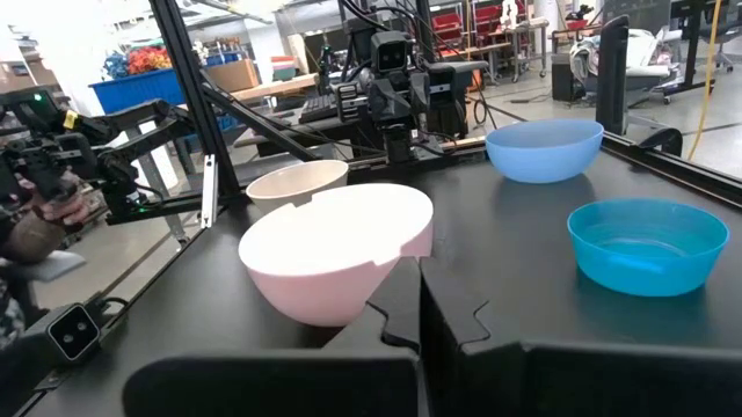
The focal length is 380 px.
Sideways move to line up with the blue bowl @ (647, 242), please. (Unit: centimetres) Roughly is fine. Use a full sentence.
Compared with the fingertips, the blue bowl @ (647, 242) sits off to the side by 27 cm right.

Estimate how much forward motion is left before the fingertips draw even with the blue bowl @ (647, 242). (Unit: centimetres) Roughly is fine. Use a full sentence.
Ignoring sideways offset, the blue bowl @ (647, 242) is ahead of the fingertips along the tool axis by 25 cm.

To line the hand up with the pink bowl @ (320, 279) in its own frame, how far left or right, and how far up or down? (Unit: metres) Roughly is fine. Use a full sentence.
The in-plane displacement from the gripper axis to the pink bowl @ (320, 279) amounts to 0.05 m left and 0.09 m down.

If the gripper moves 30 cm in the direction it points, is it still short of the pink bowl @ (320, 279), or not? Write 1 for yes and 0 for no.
0

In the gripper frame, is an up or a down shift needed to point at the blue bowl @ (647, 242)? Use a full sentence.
For pointing at the blue bowl @ (647, 242), the required vertical shift in the tool frame is down.

